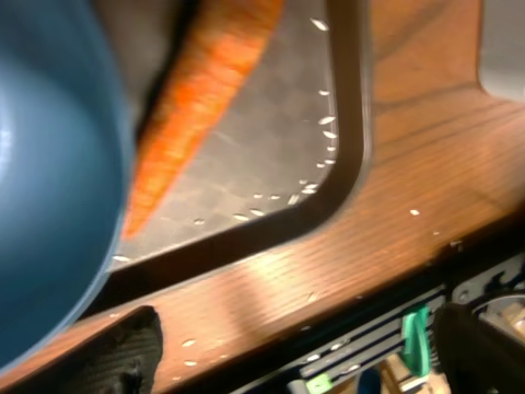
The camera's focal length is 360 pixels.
Need the left-right offset of the orange carrot wrt the fingertips.
=> Left by 2.0 cm
How far is it from the fingertips to the light blue cup?
=> Approx. 11.9 cm
How far should I advance the hand so its fingertips are level with the orange carrot?
=> Approx. 6.4 cm
I'm the arm. In my wrist camera, how far is the orange carrot above or below where I'm pointing?
=> Up by 7.2 cm
